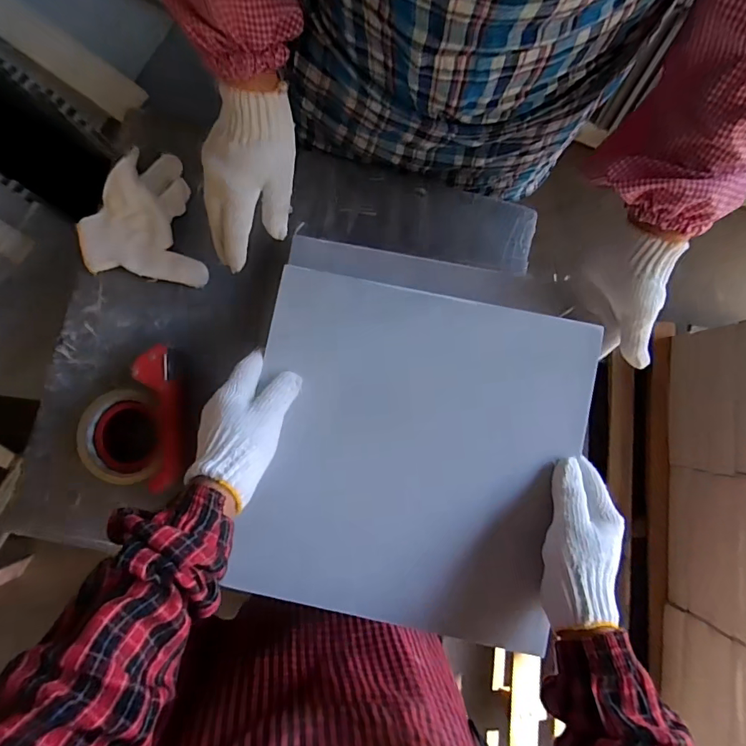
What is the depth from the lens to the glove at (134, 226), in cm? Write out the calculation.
Edge pixels: (135, 147), (135, 275)
Actual size across the view: about 13.9 cm
Apparent size = 275 - 147 = 128 px
Focal length: about 460 px
Depth = focal length * actual size / apparent size = 460 * 13.9 / 128 = 50.0 cm
